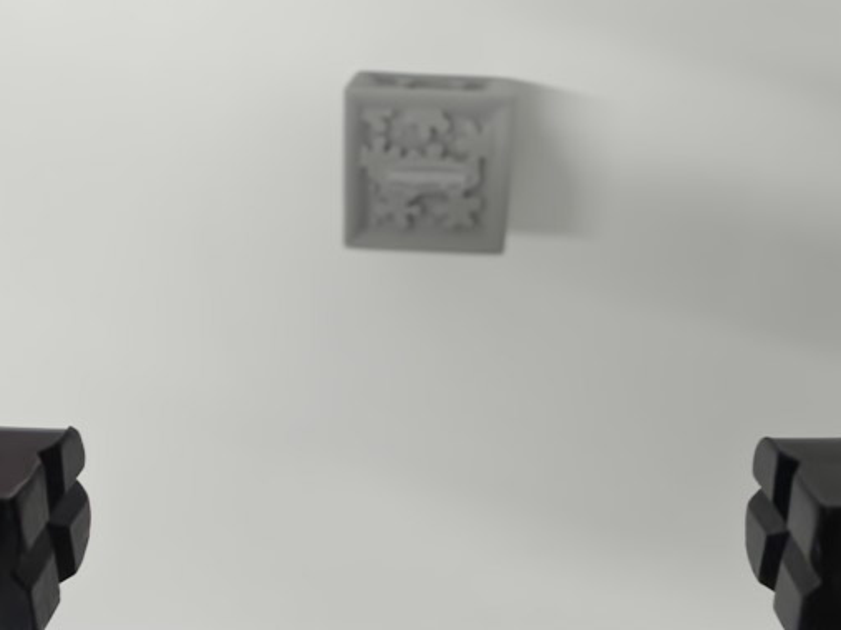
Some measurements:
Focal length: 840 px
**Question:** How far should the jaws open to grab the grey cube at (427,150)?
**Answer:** 53 mm

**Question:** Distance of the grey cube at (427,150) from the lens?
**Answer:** 272 mm

